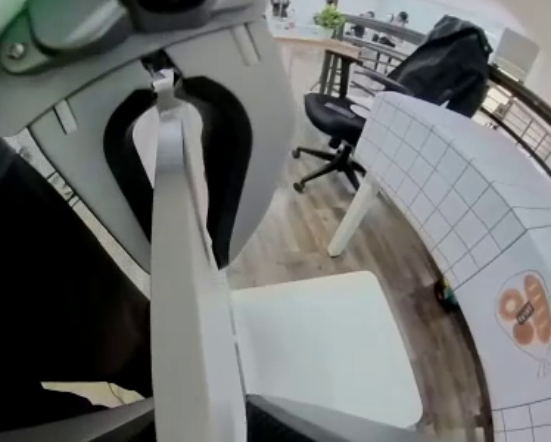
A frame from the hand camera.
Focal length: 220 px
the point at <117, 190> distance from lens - 7.7 cm.
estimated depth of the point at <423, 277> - 115.3 cm.
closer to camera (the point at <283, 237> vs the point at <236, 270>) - The point at <236, 270>.
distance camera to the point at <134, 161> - 8.9 cm.
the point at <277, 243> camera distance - 112.6 cm.
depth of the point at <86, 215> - 106.2 cm.
